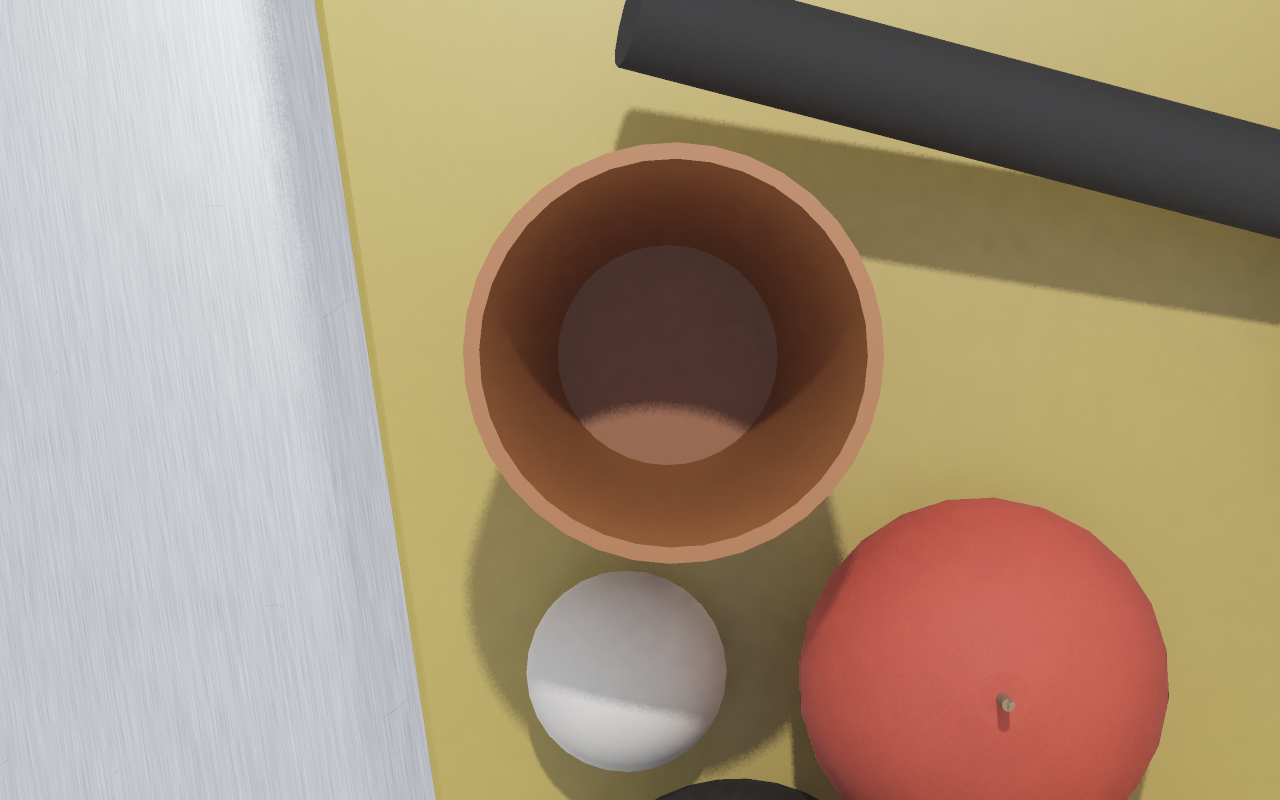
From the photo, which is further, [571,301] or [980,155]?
[571,301]

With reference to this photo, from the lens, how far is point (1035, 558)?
62.2 cm

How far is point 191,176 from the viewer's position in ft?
4.300

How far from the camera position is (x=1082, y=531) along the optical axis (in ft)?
2.096

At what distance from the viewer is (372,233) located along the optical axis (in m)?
0.681

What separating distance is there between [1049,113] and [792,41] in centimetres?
5.5

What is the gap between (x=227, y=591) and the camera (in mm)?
1313

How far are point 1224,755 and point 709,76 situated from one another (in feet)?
0.645

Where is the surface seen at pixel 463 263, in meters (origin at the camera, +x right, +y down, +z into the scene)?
(-0.039, -0.030, 0.681)

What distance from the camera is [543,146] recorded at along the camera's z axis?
68.1 cm

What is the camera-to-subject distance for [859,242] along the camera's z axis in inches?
26.83

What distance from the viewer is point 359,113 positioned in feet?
2.234

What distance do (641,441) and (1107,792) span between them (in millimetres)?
129

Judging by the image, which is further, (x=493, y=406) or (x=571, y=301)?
(x=571, y=301)

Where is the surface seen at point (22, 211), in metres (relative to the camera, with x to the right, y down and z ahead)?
(-0.262, -0.080, 1.311)

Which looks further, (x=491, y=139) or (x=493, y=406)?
(x=491, y=139)

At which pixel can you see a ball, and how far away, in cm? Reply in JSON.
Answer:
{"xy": [626, 671], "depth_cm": 64.0}

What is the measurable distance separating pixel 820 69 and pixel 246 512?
2.420 ft
